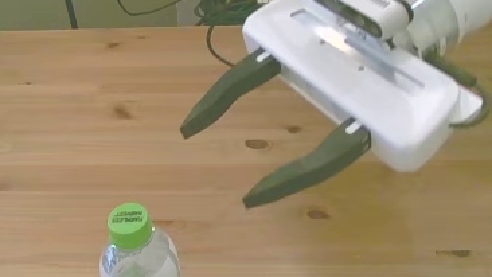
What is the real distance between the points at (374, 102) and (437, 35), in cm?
8.4
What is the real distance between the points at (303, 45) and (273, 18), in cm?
4.7
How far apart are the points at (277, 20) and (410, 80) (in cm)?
13.1
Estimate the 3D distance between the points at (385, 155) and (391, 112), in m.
0.031
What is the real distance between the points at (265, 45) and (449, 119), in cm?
16.1
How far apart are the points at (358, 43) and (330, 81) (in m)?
0.046
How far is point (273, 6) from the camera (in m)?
0.482
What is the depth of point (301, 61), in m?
0.431
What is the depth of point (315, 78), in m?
0.415
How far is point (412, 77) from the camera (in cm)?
39.5
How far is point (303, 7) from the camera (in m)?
0.477
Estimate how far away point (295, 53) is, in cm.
43.9
